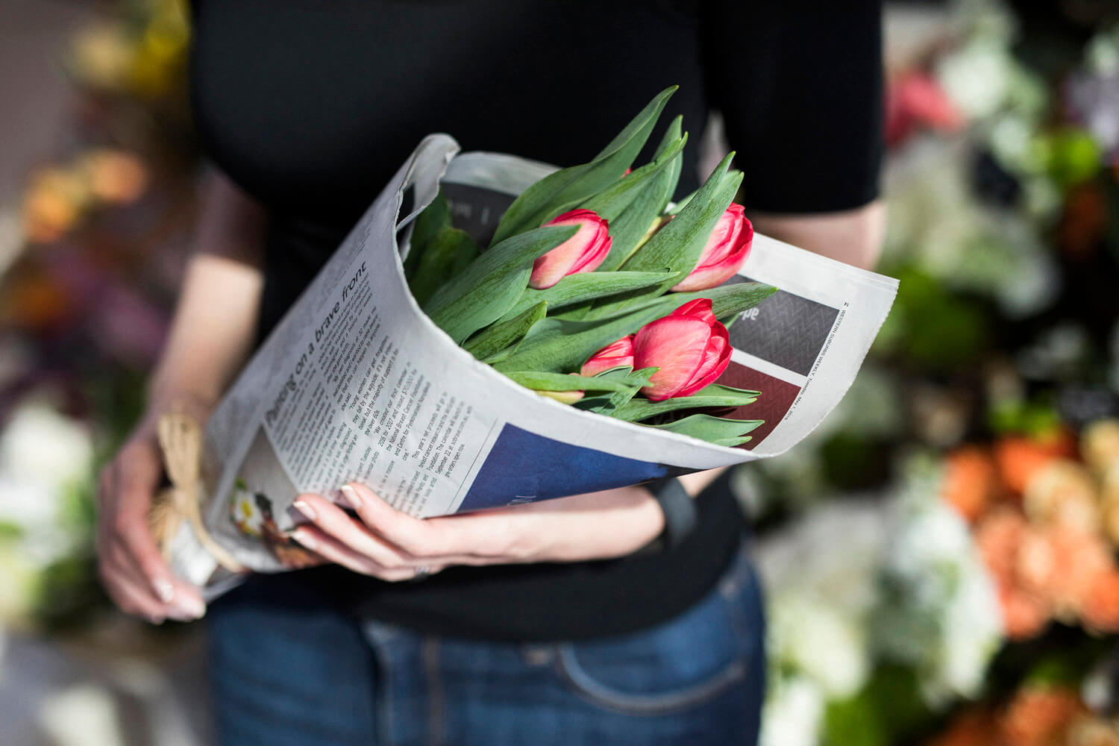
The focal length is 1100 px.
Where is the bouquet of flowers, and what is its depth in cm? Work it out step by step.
Position in the image: (603, 286)
Edge pixels: (412, 250), (768, 297)
Apparent size = √((768 - 412)² + (297 - 250)²) = 359 px
Physical size ≈ 17.1 cm
Distance = focal length · physical size / apparent size = 1100 · 17.1 / 359 = 52.4 cm
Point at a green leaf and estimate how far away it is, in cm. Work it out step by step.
Position in the image: (602, 333)
Edge pixels: (494, 366), (774, 288)
Apparent size = √((774 - 494)² + (366 - 288)²) = 291 px
Physical size ≈ 14.0 cm
Distance = focal length · physical size / apparent size = 1100 · 14.0 / 291 = 52.9 cm
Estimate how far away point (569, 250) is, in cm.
51.0
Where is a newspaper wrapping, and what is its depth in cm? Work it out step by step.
Position in the image: (467, 408)
Edge pixels: (209, 430), (886, 313)
Apparent size = √((886 - 209)² + (430 - 313)²) = 687 px
Physical size ≈ 33.7 cm
Distance = focal length · physical size / apparent size = 1100 · 33.7 / 687 = 54.0 cm
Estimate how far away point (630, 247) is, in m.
0.535
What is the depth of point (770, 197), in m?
0.686
